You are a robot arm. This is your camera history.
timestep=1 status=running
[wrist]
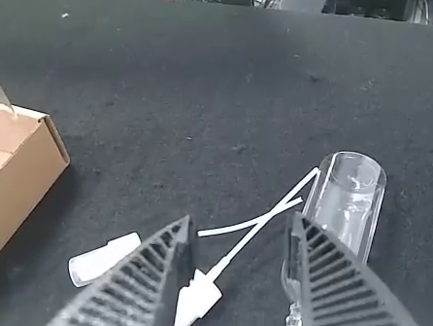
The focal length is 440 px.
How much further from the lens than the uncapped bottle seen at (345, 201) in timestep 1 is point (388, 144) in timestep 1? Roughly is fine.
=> 6 centimeters
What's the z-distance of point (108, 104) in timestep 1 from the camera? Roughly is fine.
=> 39 centimeters
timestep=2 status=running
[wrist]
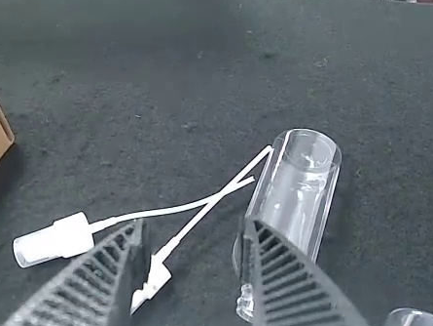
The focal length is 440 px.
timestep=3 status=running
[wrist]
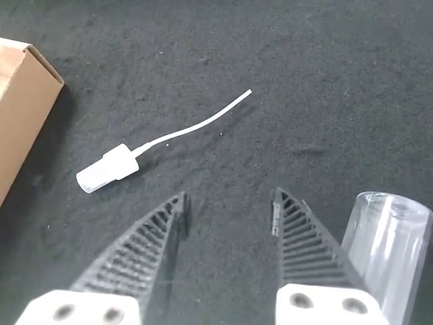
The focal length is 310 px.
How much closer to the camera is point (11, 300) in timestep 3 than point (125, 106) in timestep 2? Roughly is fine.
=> 11 centimeters
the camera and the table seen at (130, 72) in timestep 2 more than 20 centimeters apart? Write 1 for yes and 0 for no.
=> 1
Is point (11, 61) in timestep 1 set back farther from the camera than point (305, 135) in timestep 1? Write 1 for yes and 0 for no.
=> 1
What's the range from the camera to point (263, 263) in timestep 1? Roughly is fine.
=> 28 centimeters
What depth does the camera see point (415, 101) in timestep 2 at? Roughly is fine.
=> 34 centimeters
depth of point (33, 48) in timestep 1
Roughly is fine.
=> 46 centimeters
